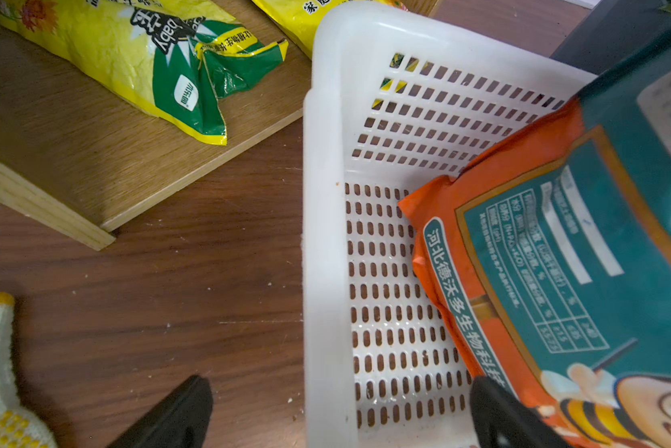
What planar move lines the claw up with the white perforated basket seen at (420, 91), no forward motion? Answer: Right 5.2 cm; up 7.9 cm
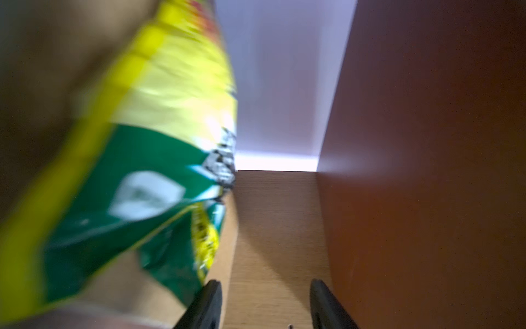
What planar move lines the claw up with the larger yellow-green bag seen at (157, 137), no forward motion? Answer: Left 3.5 cm; up 7.1 cm
